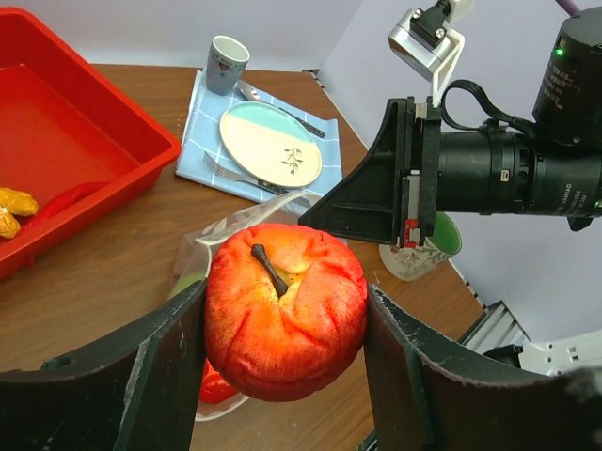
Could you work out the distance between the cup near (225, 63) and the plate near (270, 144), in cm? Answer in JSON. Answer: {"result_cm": 15.9}
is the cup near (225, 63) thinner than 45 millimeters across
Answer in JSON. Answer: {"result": false}
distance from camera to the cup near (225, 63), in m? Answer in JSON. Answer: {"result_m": 0.640}
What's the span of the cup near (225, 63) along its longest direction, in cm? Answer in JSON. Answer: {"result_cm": 10.2}
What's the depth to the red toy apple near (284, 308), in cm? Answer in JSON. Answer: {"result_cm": 11.4}
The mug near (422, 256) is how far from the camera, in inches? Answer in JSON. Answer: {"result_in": 24.8}
